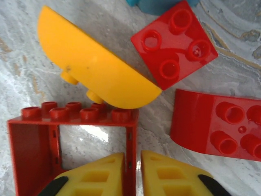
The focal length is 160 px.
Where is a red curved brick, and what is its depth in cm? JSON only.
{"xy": [216, 123], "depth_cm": 8.1}
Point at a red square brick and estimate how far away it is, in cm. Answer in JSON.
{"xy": [175, 45], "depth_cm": 7.7}
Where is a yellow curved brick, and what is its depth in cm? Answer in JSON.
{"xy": [90, 69], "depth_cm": 7.0}
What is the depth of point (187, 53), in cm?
7.6
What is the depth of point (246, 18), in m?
0.089
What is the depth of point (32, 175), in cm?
9.2
